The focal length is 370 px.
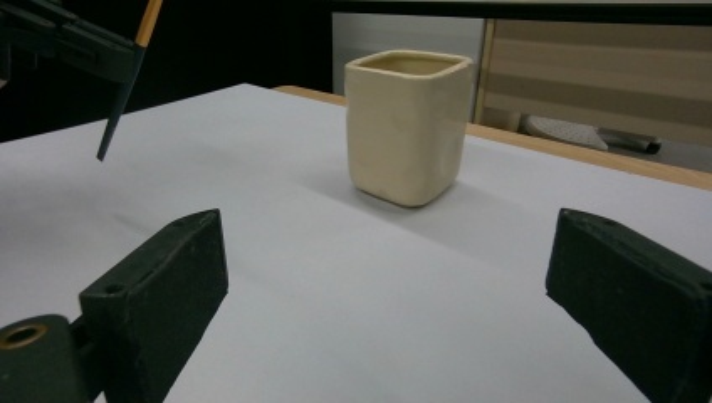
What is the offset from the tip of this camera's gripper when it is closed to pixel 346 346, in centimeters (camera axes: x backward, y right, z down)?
(-7.7, -1.3, 6.9)

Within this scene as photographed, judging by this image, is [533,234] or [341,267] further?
[533,234]

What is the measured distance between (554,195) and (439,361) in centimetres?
20.5

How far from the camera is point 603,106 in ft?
4.01

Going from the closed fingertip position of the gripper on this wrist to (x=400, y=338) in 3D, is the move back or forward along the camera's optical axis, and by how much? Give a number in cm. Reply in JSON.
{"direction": "forward", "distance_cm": 8.1}

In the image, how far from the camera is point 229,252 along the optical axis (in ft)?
0.85

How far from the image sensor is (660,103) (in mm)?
1119

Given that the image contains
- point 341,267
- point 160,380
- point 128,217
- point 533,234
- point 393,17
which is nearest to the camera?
point 160,380

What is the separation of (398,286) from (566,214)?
5.79 inches

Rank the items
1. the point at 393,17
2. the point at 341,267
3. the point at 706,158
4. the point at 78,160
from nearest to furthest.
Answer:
the point at 341,267
the point at 78,160
the point at 393,17
the point at 706,158

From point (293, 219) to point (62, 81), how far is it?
4.125ft

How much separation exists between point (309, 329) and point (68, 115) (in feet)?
4.47

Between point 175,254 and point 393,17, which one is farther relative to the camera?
point 393,17

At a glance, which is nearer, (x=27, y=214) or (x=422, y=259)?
(x=422, y=259)

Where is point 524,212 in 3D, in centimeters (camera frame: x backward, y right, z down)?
(-29.3, 13.7, 0.9)

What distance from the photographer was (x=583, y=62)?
120.2 centimetres

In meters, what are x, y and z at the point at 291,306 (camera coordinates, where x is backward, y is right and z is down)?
(-0.214, -0.037, 0.062)

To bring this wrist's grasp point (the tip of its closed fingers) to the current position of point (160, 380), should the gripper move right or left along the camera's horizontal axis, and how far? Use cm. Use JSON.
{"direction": "left", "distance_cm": 4.4}

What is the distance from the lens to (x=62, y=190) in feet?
1.13

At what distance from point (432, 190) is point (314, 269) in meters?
0.12

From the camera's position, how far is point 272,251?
0.26 meters

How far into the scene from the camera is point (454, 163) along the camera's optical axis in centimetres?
30.6

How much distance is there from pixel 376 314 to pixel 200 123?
406mm

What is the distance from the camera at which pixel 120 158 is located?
0.40m

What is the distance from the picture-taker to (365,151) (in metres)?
0.29

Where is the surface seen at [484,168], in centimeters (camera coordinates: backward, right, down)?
(-36.0, 12.8, -3.2)

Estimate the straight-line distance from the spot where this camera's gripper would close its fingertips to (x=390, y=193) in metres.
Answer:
0.19
